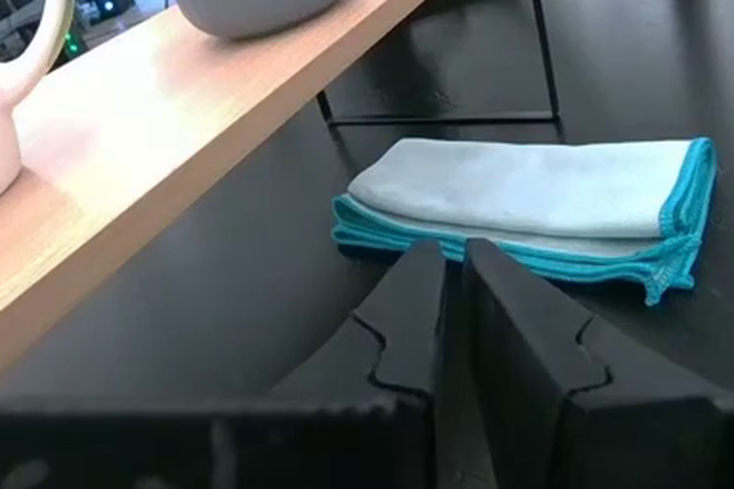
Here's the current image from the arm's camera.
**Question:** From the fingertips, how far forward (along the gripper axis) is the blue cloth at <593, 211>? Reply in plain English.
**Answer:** Approximately 7.0 inches.

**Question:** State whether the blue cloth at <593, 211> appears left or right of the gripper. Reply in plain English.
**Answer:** Right!

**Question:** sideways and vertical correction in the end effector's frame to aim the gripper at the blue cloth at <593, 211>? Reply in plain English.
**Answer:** You'd move 3.3 inches to the right and 2.7 inches down.

